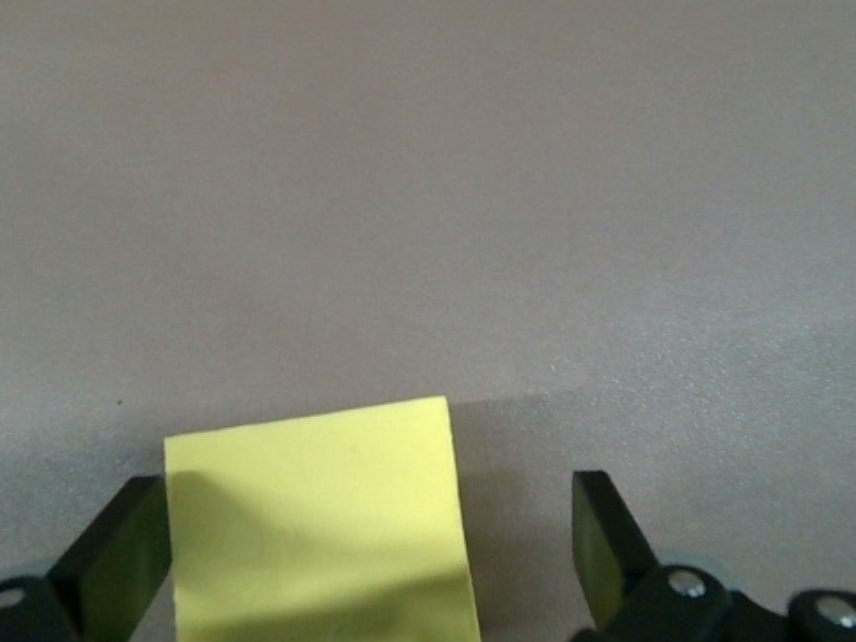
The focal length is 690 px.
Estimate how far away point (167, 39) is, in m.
0.250
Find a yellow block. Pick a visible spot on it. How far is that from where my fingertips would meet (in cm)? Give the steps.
Where the fingertips would meet: pixel (371, 485), depth ≈ 16.4 cm
Yellow block: pixel (316, 525), depth ≈ 14.5 cm
Ahead = object depth - fingertip depth = 14.5 - 16.4 = -1.9 cm
Right of the fingertips ≈ -1.1 cm
Down from the fingertips ≈ 0.2 cm
Distance = √(ahead² + right² + down²) = √((-1.9)² + (-1.1)² + 0.2²) = 2.2 cm
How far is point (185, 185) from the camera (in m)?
0.234
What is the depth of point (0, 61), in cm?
25.0
